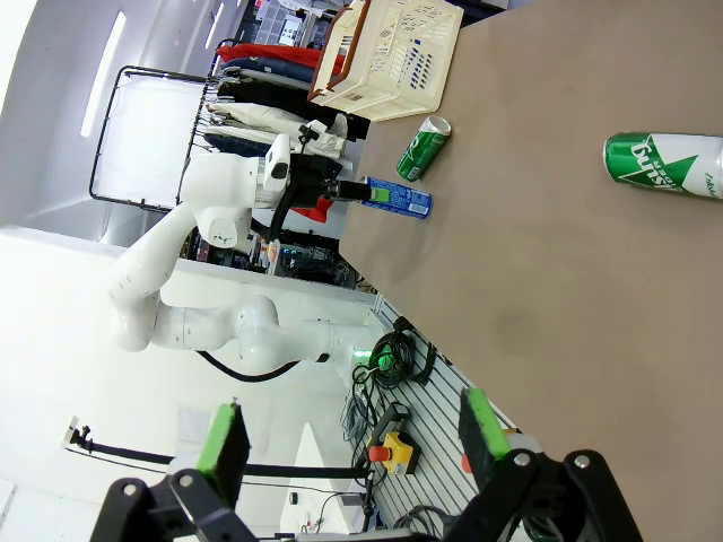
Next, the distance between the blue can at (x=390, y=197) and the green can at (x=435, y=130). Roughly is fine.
6 inches.

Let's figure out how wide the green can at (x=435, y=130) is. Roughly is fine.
2 inches.

